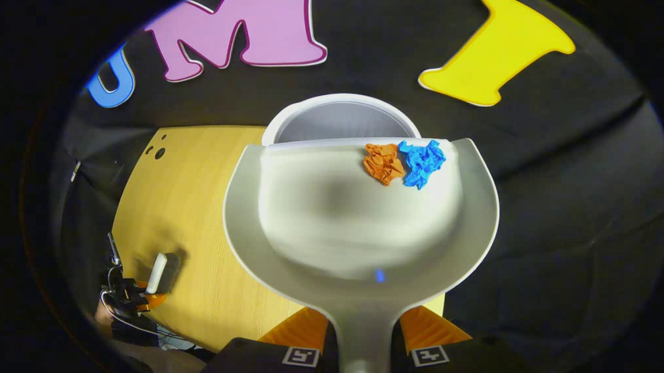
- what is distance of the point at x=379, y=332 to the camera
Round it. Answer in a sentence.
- The camera is separated from the point at x=379, y=332 by 8 centimetres.
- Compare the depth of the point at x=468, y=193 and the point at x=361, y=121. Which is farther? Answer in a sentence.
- Depth comparison of the point at x=468, y=193 and the point at x=361, y=121: the farther is the point at x=361, y=121.
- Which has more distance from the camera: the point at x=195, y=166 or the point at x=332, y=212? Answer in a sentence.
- Comparing the point at x=332, y=212 with the point at x=195, y=166, the object at greater depth is the point at x=195, y=166.
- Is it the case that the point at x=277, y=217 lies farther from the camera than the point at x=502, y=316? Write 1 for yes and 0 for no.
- 0
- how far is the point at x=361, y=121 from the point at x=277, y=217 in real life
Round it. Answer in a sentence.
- The point at x=277, y=217 and the point at x=361, y=121 sit about 27 centimetres from each other.
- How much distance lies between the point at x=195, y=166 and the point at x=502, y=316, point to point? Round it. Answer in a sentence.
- The segment joining the point at x=195, y=166 and the point at x=502, y=316 has a length of 113 centimetres.
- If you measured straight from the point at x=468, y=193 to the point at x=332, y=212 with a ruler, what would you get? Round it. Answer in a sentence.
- The point at x=468, y=193 and the point at x=332, y=212 are 12 centimetres apart.
